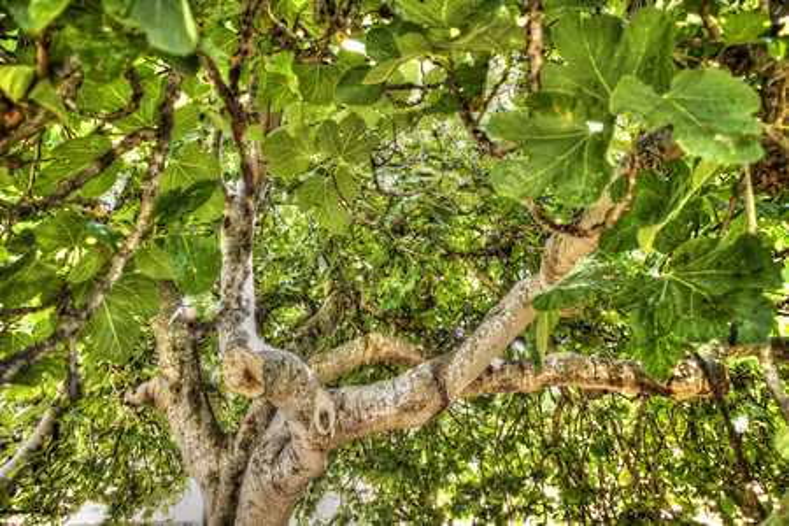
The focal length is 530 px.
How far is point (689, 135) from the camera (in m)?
0.608
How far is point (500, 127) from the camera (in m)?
0.732
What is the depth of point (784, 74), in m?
0.810
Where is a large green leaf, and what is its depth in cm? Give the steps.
Pixel: (707, 291)
Opposite edges: (616, 302), (779, 274)
Size in pixels = sqrt((779 - 616)^2 + (302 - 274)^2) = 165 px
Physical size: about 24.0 cm
Depth = focal length * physical size / size in pixels = 530 * 24.0 / 165 = 77.1 cm
